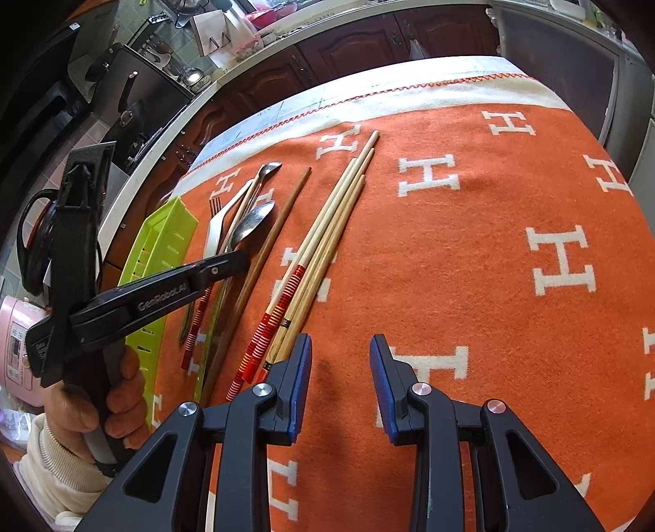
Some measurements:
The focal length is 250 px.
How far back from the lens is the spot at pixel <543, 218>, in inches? It's 4.7 inches away.
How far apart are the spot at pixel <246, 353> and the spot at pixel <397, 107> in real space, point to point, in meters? Close to 0.285 meters.
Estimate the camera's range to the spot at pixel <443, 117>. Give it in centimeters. 19.2 centimeters or so.
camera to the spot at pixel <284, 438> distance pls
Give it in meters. Around 0.062 meters.
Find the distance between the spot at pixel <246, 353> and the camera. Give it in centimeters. I'd say 16.4 centimeters.
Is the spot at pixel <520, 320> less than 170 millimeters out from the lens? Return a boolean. true
